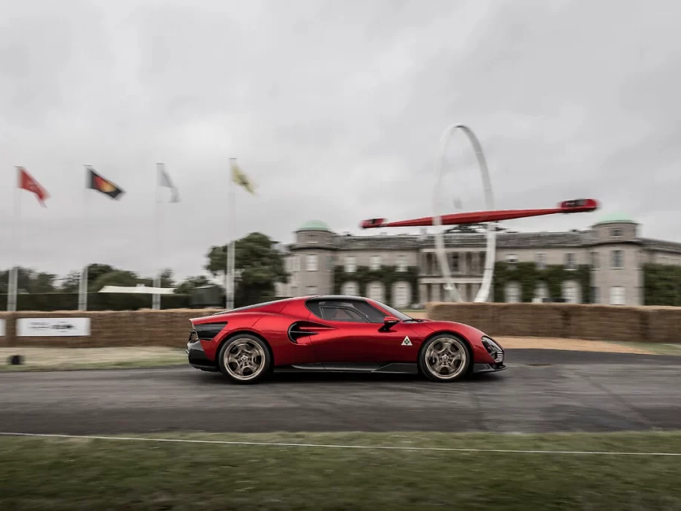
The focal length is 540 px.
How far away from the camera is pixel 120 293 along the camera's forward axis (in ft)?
140

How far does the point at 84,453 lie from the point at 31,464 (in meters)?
0.37

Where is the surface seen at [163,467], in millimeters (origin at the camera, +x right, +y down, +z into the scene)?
(-1189, 1421, 3642)

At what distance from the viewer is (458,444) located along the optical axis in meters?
4.24

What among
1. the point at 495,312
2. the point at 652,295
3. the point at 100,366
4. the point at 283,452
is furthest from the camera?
the point at 652,295

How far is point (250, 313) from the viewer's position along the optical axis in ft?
24.6

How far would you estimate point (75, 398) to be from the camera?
21.4 ft

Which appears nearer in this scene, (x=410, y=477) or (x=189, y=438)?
(x=410, y=477)

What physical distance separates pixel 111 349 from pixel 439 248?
1958cm

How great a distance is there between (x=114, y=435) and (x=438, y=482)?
2860 millimetres

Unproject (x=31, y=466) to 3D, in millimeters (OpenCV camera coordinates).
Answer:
(-2114, 1444, 3720)

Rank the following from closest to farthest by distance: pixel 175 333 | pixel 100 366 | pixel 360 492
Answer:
pixel 360 492
pixel 100 366
pixel 175 333

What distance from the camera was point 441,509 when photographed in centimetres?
292

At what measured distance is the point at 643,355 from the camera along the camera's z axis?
12.1 meters

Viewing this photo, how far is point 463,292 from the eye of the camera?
72460 millimetres

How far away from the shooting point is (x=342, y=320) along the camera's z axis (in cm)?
743

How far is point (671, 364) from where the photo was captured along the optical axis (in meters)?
10.1

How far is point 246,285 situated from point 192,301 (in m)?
29.9

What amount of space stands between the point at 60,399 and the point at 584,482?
226 inches

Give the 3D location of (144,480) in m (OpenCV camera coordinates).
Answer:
(-1.22, 1.40, 3.38)

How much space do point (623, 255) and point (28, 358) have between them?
67.5 meters

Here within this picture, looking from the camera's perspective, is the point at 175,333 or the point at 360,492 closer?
the point at 360,492
